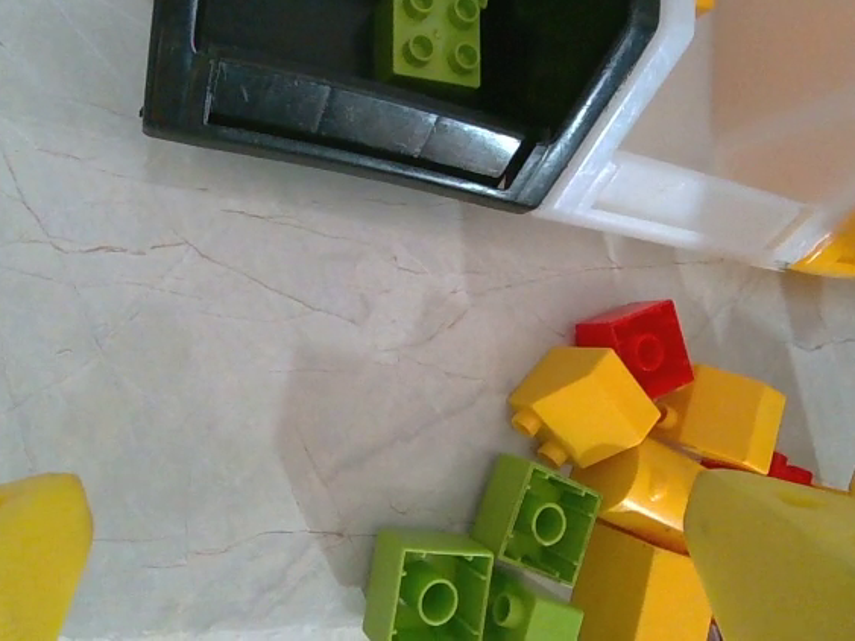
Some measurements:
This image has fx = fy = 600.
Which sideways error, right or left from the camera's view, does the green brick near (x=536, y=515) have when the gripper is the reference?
right
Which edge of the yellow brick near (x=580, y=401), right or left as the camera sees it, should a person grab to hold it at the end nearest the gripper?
left
